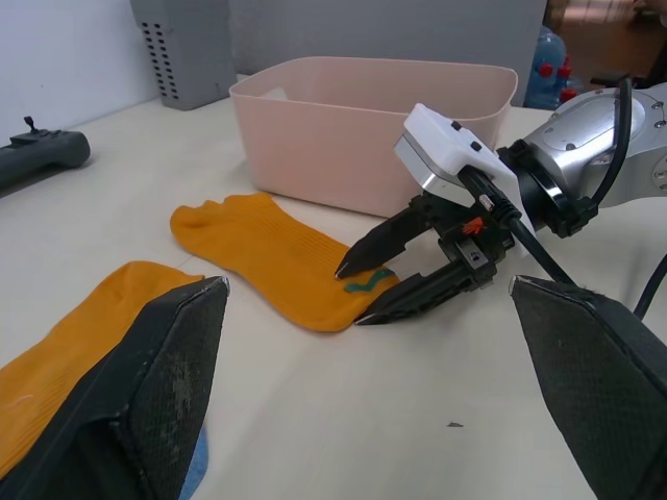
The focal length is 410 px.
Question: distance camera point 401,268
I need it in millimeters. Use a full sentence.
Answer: By my estimate, point 401,268 is 302 mm from the camera.

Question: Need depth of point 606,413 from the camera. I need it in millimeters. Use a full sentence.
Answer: The distance from the camera to point 606,413 comes out to 68 mm.

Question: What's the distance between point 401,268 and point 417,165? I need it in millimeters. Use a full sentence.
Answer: Going straight from point 401,268 to point 417,165 covers 111 mm.

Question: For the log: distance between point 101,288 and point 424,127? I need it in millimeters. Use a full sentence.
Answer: Between point 101,288 and point 424,127, the distance is 237 mm.

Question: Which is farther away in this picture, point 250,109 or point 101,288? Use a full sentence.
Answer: Of point 250,109 and point 101,288, the one sitting further away is point 250,109.

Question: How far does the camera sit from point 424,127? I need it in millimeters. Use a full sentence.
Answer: Point 424,127 sits 200 mm from the camera.

